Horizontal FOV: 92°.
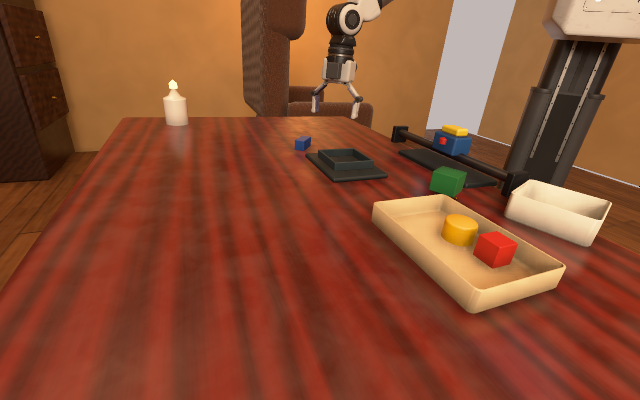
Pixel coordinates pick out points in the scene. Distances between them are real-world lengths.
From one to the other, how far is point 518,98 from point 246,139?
4.556 metres

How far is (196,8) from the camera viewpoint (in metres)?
2.763

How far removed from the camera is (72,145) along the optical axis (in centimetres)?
281.3

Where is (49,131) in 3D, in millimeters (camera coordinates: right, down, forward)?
(-2060, -522, 2379)

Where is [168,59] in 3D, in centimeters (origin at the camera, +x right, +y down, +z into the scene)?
(-138.0, -128.0, 284.6)

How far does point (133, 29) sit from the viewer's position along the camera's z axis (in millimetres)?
2662

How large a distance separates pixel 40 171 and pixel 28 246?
3.134 ft

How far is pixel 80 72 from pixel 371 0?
296.7cm

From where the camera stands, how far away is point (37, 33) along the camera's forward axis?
226.2 cm

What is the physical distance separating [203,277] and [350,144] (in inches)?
26.70

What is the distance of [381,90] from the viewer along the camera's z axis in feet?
12.417

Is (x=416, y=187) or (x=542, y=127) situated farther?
(x=542, y=127)

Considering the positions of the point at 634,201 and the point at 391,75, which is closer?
the point at 634,201

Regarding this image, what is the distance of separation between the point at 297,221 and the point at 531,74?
4.781 meters

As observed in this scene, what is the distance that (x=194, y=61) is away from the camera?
292.9 centimetres

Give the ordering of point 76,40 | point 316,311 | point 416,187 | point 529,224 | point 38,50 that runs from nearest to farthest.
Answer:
point 316,311 → point 529,224 → point 416,187 → point 38,50 → point 76,40

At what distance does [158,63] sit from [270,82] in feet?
5.349

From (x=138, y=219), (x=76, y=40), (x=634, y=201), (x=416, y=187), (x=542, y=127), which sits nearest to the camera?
(x=138, y=219)

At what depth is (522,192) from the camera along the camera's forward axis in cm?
60.9

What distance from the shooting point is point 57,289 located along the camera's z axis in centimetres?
33.5

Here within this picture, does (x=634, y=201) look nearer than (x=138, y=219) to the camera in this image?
No

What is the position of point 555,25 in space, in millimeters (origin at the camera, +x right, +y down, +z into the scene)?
(711, -527, 943)

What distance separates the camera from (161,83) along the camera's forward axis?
2.905 metres
